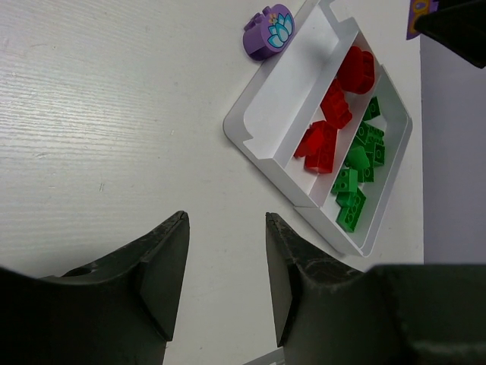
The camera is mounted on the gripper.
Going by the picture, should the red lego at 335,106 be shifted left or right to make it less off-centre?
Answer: left
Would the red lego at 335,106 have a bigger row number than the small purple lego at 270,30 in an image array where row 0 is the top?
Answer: yes
